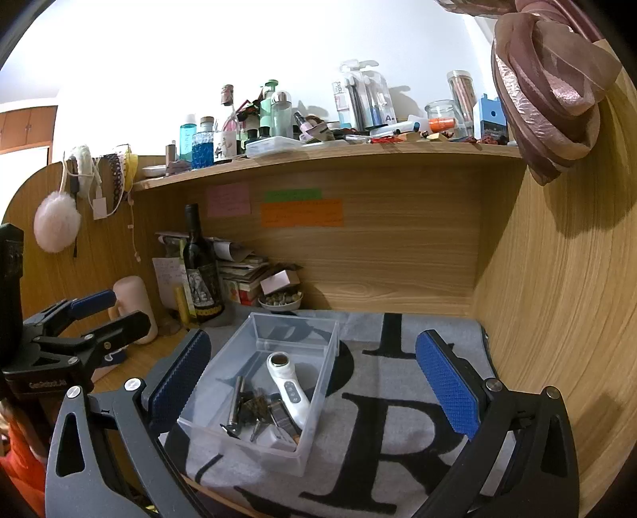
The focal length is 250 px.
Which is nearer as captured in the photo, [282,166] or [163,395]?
[163,395]

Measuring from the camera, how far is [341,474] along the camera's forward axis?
0.659 feet

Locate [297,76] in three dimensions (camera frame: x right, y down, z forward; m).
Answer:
(-0.038, -0.470, 0.485)

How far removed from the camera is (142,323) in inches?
5.34

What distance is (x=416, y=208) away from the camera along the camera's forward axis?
49.3 centimetres

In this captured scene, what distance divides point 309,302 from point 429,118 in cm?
51.1

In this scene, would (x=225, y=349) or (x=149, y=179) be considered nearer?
(x=225, y=349)

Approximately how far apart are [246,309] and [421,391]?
0.41 metres

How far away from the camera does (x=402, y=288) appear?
1.815ft

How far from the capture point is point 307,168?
0.45 meters

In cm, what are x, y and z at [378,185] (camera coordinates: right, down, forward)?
(14.2, -17.1, 50.3)

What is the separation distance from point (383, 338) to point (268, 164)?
379 millimetres

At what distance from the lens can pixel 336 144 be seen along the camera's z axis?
30.5 cm

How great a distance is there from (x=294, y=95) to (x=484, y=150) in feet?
1.53

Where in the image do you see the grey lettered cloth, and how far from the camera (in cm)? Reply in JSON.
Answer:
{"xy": [398, 418], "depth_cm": 27.4}

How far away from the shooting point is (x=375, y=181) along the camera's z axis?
19.79 inches

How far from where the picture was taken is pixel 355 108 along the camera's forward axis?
427 mm

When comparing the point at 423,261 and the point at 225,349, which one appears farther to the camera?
the point at 423,261
